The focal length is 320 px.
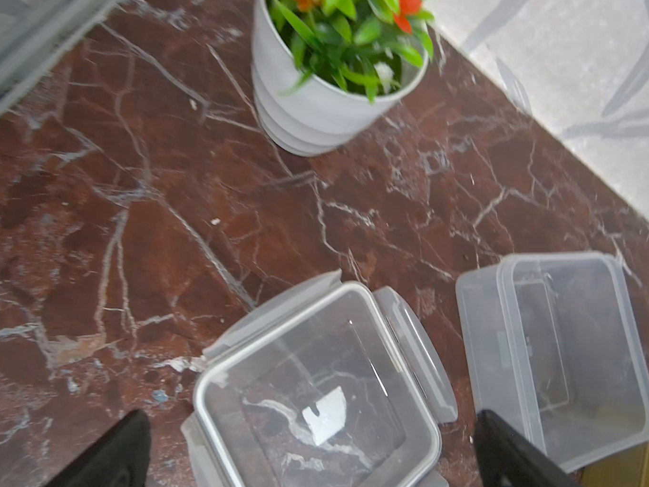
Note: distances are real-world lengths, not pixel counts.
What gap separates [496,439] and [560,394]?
0.40 metres

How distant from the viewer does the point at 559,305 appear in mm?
414

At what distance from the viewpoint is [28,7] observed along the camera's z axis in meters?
0.29

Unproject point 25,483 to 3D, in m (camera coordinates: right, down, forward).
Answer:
(-0.187, 0.141, 0.191)

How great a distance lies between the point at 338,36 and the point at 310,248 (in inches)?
6.43

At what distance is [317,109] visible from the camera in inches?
8.74

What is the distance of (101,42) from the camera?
267 mm

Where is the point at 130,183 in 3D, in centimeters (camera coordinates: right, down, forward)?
(-15.5, -4.5, 25.2)

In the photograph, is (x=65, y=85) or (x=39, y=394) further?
(x=65, y=85)

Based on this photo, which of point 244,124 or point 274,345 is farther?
point 244,124

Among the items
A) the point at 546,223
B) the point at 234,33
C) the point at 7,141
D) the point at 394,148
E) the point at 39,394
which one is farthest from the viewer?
the point at 546,223

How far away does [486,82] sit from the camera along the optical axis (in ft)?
1.48

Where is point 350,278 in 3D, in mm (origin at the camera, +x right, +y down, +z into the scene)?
(25, 32, 308)

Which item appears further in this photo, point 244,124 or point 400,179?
point 400,179

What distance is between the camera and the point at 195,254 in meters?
0.26

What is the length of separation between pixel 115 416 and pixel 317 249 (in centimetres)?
19.5

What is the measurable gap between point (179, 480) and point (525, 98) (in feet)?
1.97

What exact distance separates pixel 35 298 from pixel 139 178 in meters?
0.11

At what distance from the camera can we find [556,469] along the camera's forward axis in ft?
0.23

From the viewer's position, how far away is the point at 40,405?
202mm

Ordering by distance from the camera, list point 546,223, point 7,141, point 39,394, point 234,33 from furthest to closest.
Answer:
point 546,223, point 234,33, point 7,141, point 39,394

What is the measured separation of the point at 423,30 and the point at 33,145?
0.929 ft

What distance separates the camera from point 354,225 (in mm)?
323
